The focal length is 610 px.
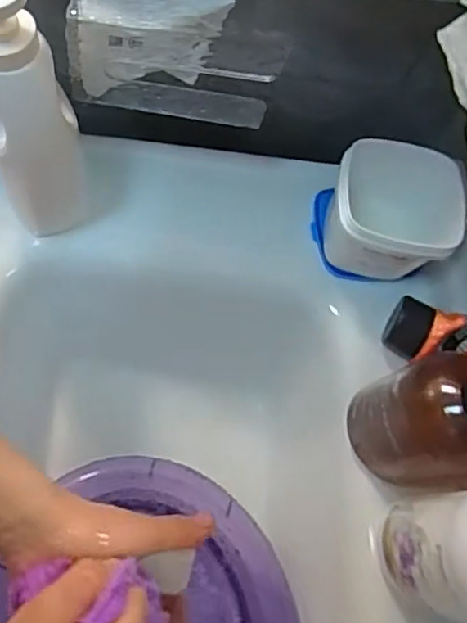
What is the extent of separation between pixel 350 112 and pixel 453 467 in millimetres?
356

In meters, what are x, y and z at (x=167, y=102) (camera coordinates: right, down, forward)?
(-0.055, -0.178, 0.496)

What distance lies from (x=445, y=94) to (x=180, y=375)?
1.288 feet

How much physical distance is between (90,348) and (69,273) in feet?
0.285

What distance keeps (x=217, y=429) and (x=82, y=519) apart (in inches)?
11.20

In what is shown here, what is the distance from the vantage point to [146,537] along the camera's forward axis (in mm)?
419

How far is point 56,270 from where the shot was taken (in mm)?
602

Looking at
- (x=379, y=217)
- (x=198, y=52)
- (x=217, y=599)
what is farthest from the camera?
(x=217, y=599)

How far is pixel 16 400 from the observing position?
65.8 centimetres

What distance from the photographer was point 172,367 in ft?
2.174

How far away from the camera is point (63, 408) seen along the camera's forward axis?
0.670 m

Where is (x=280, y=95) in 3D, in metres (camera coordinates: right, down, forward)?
(0.052, -0.227, 0.623)

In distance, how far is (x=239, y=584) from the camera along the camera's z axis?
0.636 metres

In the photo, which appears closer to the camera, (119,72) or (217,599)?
(119,72)

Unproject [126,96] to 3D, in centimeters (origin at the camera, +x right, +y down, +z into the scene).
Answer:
(-9.0, -18.2, 48.8)

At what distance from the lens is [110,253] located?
0.603 meters

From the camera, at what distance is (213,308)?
24.92 inches

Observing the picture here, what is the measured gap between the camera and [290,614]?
0.608 m

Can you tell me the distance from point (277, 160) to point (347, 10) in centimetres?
17.5

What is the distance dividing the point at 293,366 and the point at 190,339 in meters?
0.103

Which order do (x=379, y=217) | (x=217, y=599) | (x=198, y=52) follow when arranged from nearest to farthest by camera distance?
(x=198, y=52)
(x=379, y=217)
(x=217, y=599)

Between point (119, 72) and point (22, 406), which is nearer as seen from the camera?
point (119, 72)

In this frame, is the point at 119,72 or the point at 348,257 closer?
the point at 119,72
